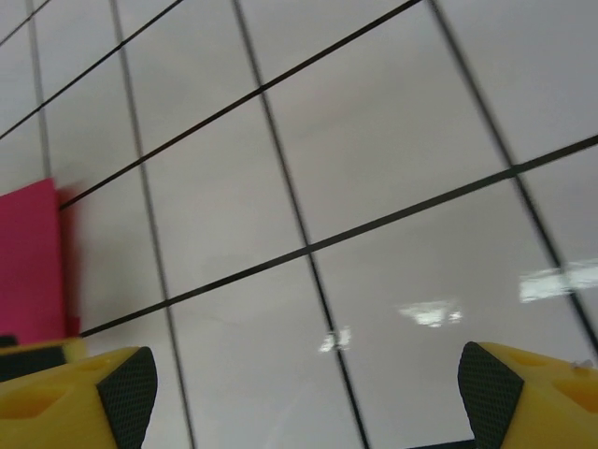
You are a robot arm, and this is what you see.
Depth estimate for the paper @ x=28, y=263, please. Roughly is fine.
The camera is 283 mm from the paper @ x=28, y=263.
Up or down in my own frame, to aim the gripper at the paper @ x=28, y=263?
In the tool frame, pointing straight at the paper @ x=28, y=263 requires the gripper to move down.
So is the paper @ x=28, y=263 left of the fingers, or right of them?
The answer is left.
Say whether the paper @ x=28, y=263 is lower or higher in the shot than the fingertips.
In the shot, the paper @ x=28, y=263 appears higher than the fingertips.
